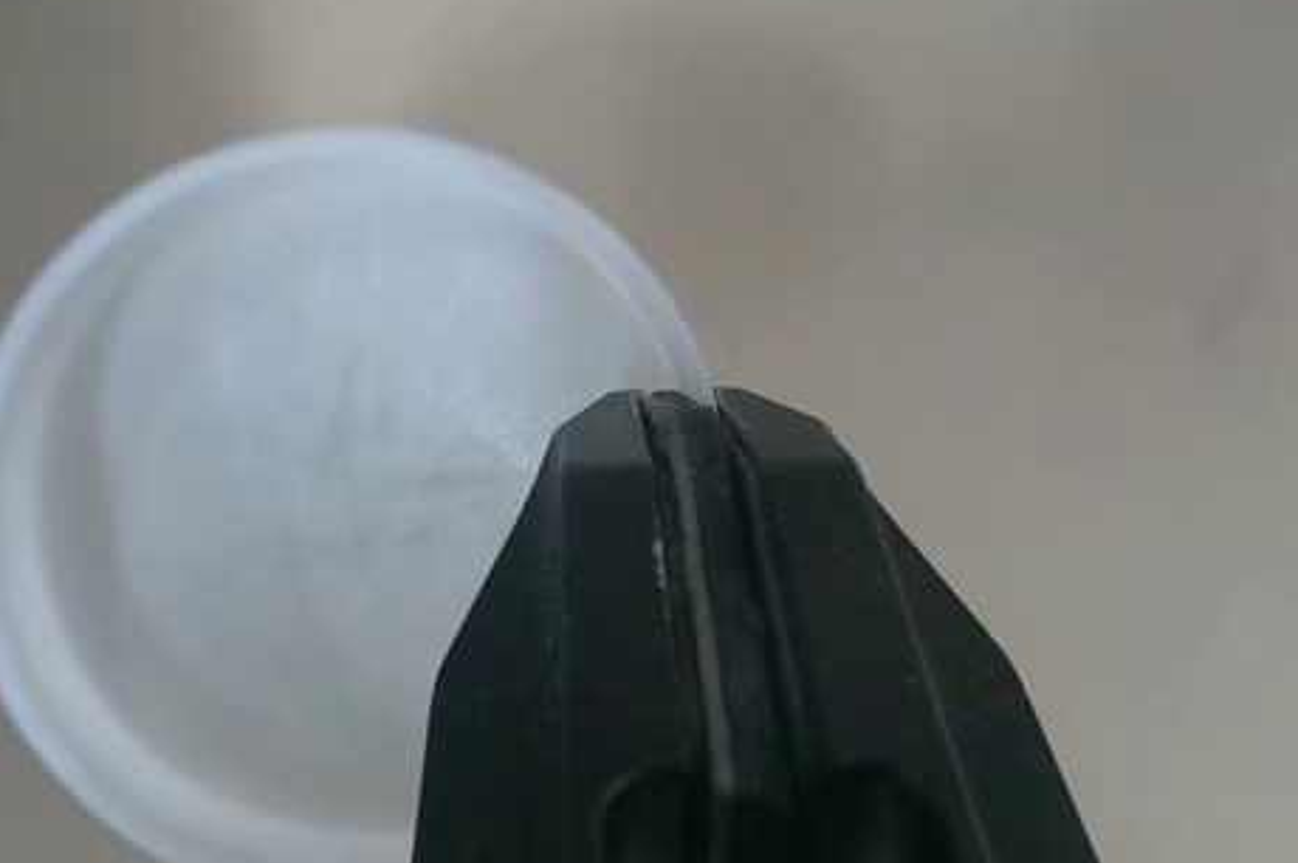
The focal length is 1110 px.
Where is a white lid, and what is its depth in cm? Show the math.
Pixel: (266, 407)
Edges: (87, 804), (482, 152)
Span in the image = sqrt((482 - 87)^2 + (804 - 152)^2) = 762 px
Actual span ≈ 6.5 cm
Distance from the camera = focal length * actual span / span in the image = 1110 * 6.5 / 762 = 9.5 cm
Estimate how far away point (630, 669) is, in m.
0.060
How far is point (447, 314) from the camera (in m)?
0.105
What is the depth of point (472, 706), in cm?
6.0
